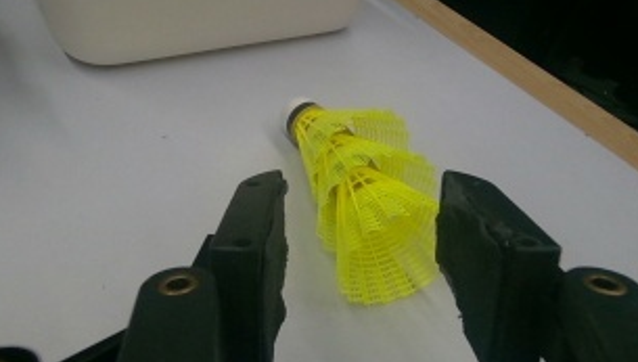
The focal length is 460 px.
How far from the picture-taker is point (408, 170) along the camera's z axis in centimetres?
22.5

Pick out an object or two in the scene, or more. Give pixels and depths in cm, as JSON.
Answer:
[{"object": "yellow shuttlecock", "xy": [367, 201], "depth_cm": 20.6}]

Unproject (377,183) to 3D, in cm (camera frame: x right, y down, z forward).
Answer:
(2.7, 0.1, 21.1)

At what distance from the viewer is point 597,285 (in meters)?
0.07

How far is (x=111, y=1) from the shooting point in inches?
10.72

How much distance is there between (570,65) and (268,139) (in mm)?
1526

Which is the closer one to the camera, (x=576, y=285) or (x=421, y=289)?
(x=576, y=285)

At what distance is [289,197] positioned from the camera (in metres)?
0.26

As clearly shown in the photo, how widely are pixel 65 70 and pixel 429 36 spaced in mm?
309

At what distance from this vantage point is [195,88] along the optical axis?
12.23 inches

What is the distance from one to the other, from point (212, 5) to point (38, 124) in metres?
0.13

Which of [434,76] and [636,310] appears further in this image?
[434,76]

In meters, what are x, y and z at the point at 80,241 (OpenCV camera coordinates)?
(-0.112, 0.029, 0.215)

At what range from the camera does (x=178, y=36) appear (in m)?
0.31

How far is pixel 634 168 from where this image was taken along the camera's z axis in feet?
1.12

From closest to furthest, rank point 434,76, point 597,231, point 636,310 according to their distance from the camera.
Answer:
point 636,310 → point 597,231 → point 434,76

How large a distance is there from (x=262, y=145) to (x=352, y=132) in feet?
0.24

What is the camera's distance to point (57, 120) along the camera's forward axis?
0.27m
